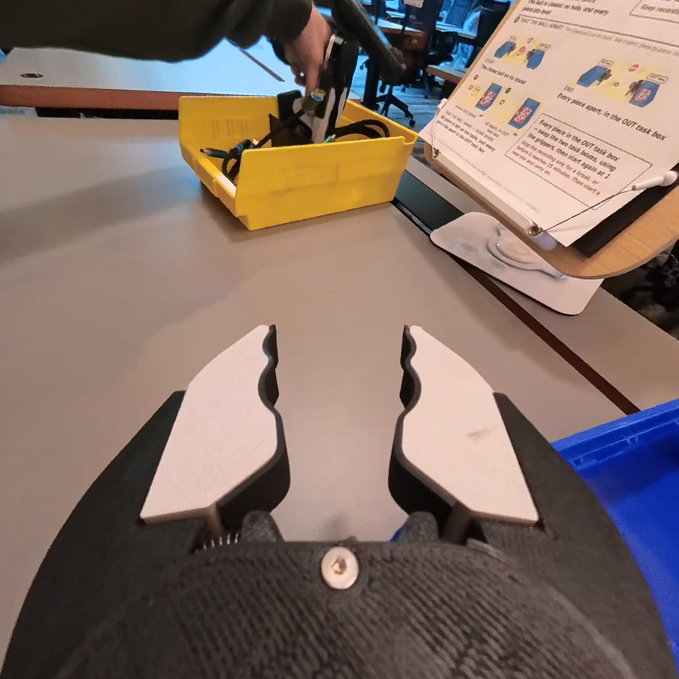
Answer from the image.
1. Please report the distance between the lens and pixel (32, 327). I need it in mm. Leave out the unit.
281
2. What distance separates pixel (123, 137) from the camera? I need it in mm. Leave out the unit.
593
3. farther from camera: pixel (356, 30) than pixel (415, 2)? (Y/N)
N
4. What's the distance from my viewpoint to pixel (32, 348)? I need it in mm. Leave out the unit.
266
